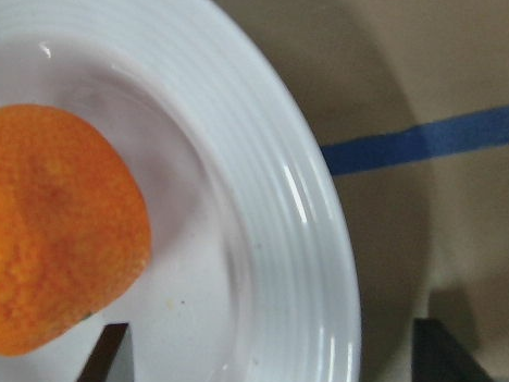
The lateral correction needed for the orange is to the left.
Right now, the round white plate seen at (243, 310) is 0.013 meters from the gripper tips.
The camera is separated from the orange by 0.133 meters.
